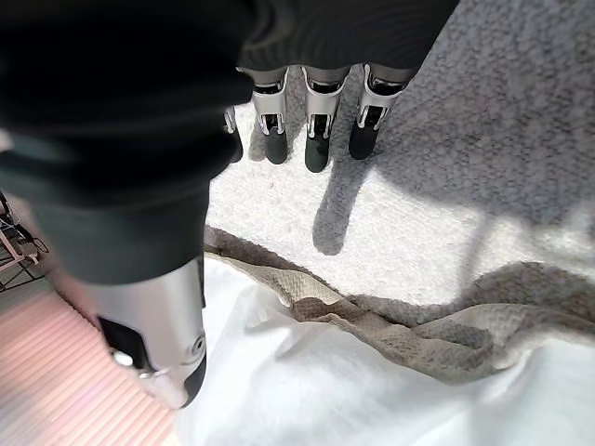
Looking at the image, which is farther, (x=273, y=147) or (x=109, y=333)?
(x=273, y=147)

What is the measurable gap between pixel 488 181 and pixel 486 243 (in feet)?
0.102

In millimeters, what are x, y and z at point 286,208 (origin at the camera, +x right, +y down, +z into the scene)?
(2, -20, 207)

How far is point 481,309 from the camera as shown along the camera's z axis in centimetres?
14.5

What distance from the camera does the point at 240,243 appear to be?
0.258m

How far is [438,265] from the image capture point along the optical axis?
0.162 meters

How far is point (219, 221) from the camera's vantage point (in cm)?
25.9

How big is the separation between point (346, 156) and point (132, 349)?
0.139 metres

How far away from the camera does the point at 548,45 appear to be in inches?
3.88

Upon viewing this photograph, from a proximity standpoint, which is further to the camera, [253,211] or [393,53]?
[253,211]

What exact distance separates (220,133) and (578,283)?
160mm

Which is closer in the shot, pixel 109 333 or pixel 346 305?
pixel 109 333

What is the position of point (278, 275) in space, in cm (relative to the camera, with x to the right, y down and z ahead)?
(-0.4, 2.9, 21.9)

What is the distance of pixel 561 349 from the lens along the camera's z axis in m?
0.116

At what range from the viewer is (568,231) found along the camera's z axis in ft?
0.396

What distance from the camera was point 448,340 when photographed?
6.25 inches

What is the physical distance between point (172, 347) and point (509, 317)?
14.4 cm

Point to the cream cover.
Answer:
(446, 214)
